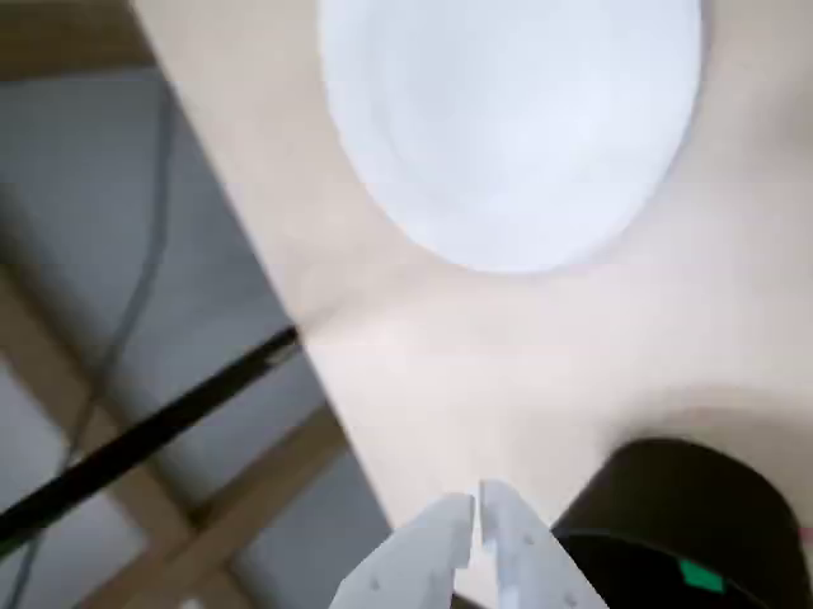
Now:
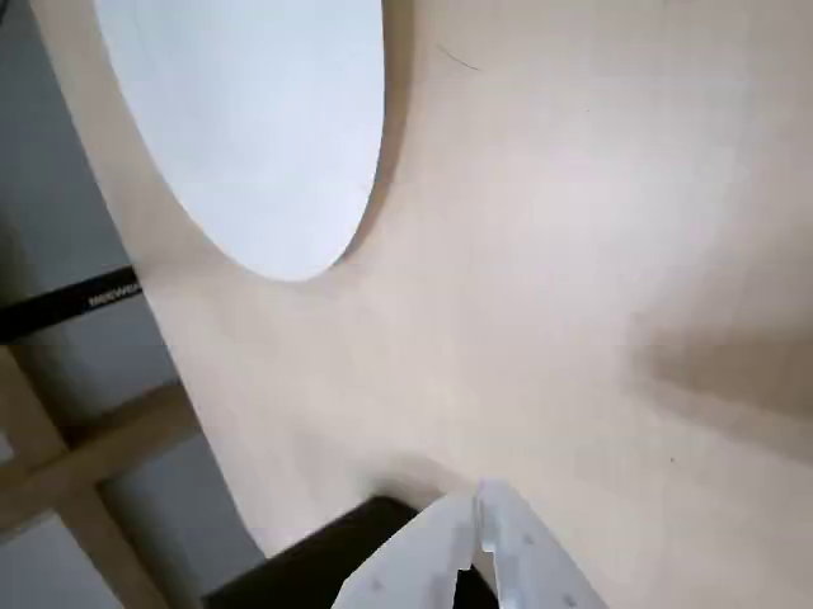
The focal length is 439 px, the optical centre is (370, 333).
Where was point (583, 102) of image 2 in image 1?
out of view
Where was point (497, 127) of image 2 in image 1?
out of view
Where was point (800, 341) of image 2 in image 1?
out of view
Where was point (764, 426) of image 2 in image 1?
out of view
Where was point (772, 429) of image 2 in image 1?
out of view
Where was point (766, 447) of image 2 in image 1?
out of view
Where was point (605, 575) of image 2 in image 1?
out of view
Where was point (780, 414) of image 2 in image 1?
out of view
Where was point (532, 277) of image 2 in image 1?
out of view
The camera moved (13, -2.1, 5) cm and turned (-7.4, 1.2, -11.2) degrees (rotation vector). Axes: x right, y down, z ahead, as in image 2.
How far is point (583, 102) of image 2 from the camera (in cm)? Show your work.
Same point in image 1: out of view, so can't triangulate
Depth ≈ 8.2 cm
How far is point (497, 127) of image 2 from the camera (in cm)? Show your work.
Same point in image 1: out of view, so can't triangulate
Depth ≈ 9.5 cm
